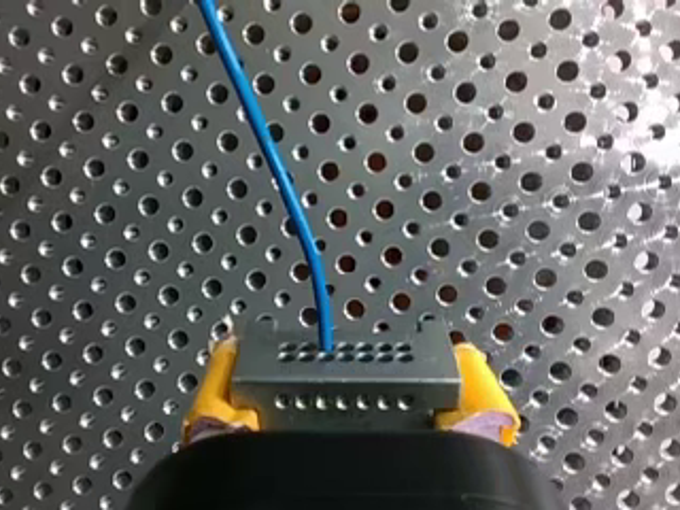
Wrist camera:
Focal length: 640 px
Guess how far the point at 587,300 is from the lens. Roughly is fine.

27 cm

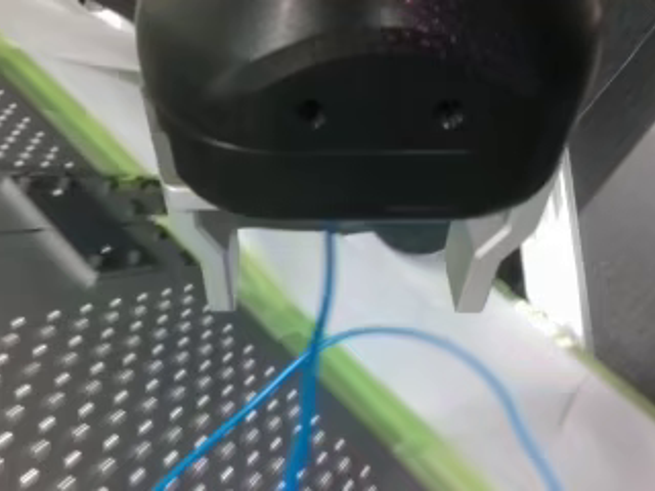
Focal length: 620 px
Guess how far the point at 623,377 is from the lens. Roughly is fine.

81 cm

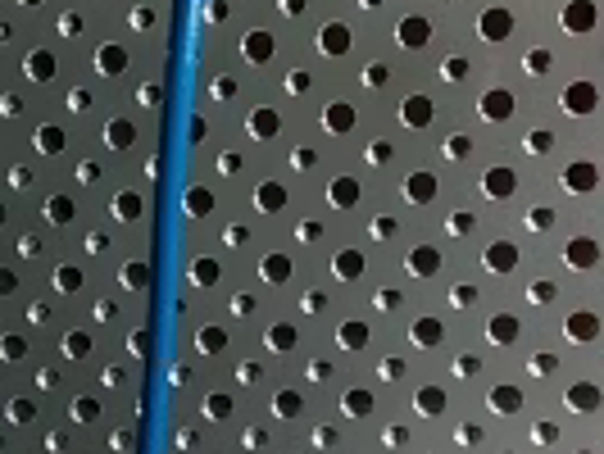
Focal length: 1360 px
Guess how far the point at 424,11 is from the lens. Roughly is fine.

36 cm

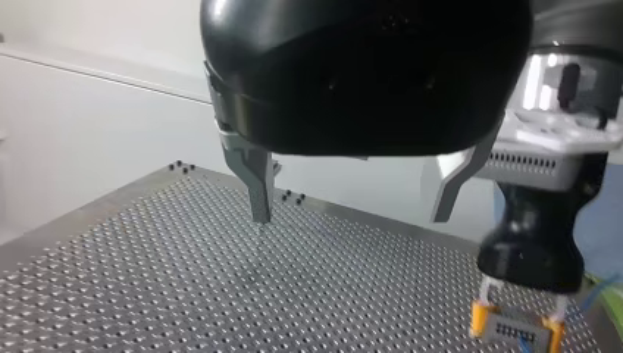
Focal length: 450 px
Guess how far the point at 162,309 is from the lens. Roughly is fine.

51 cm

